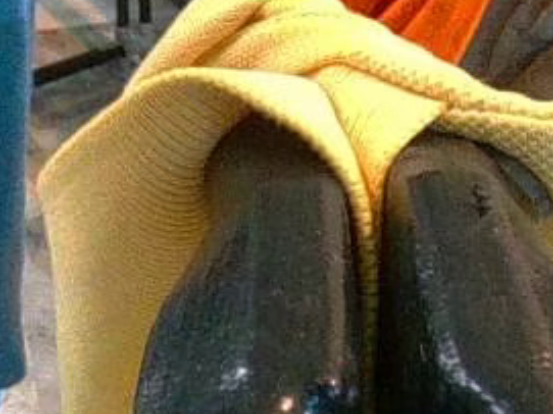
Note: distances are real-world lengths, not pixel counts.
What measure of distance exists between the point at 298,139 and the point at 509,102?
2.4 centimetres

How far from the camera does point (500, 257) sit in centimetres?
6.6

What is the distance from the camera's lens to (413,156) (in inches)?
3.19

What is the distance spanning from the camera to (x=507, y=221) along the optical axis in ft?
0.231

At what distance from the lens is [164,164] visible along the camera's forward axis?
96 millimetres

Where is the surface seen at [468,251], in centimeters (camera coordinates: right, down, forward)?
(1.5, 0.3, 6.6)

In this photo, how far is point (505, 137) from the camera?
0.279 feet

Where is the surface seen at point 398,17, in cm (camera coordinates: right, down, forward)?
(9.6, -14.9, 63.6)

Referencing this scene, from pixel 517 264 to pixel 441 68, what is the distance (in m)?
0.033

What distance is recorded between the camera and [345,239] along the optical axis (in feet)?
0.227

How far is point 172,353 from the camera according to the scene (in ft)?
0.211

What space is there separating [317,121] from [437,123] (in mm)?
15

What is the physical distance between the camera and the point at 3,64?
0.256 meters

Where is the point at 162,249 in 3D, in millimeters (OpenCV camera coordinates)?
(-14, 5, 103)

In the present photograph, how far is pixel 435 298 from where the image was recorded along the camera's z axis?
0.209 ft

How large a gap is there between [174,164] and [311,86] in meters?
0.018
